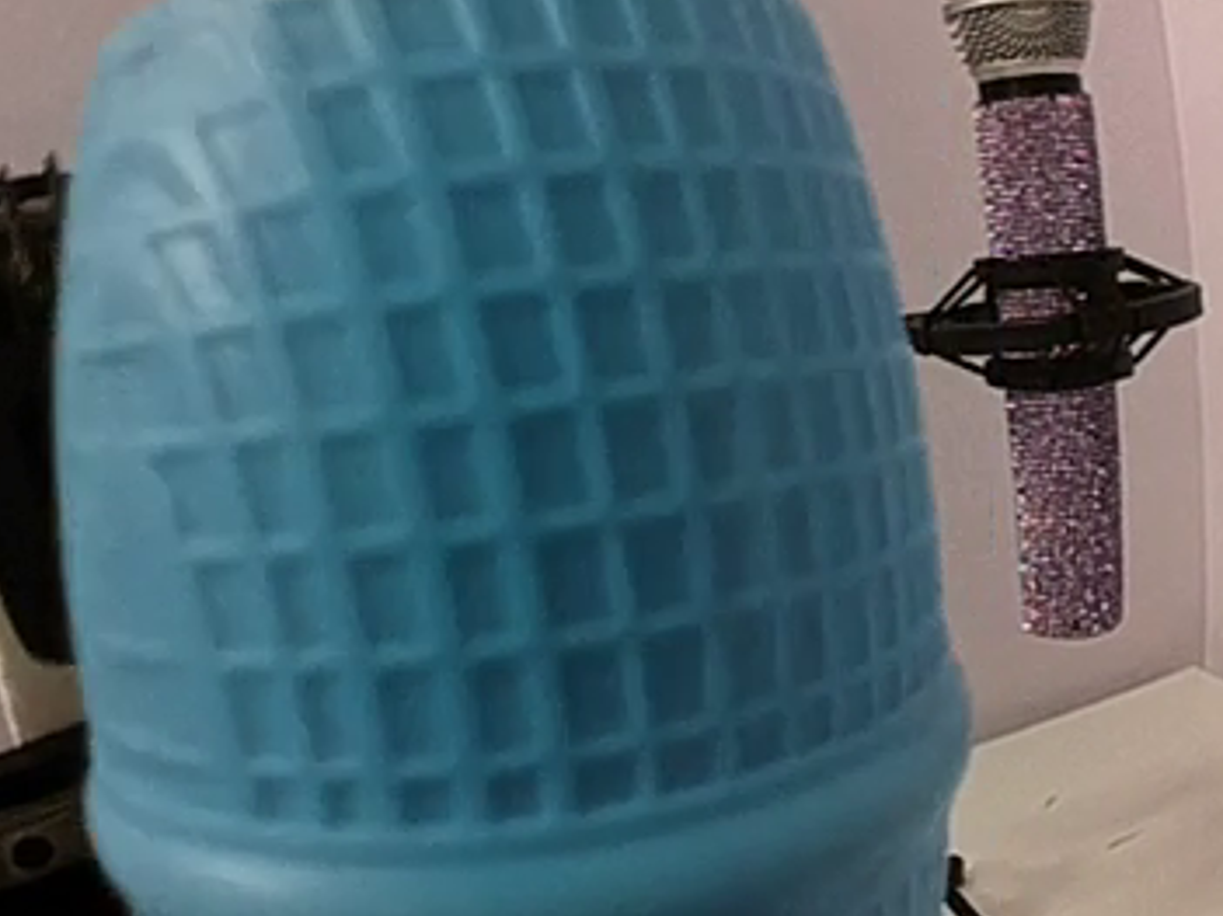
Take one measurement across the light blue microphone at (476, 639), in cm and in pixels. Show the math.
Actual size ~ 4.3 cm
Endpoints: (80, 678), (940, 595)
Apparent size = sqrt((940 - 80)**2 + (678 - 595)**2) = 864 px
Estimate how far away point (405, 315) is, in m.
0.045
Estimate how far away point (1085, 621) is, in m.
0.389
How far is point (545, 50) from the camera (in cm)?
4.6
